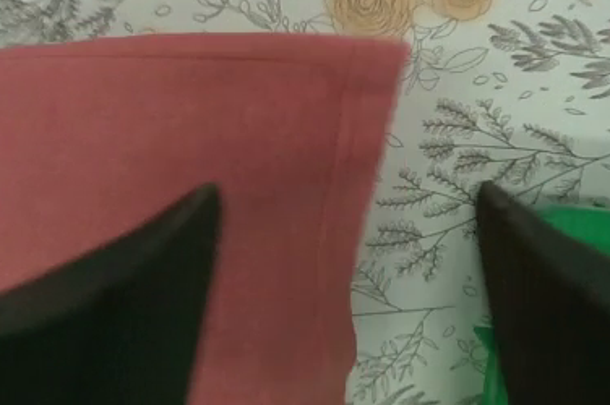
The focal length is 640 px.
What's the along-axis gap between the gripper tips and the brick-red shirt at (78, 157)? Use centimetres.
The gripper's remaining advance to be level with the brick-red shirt at (78, 157) is 7.4 centimetres.
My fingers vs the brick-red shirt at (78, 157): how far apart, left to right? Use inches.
The off-center distance of the brick-red shirt at (78, 157) from the gripper centerline is 4.4 inches left.
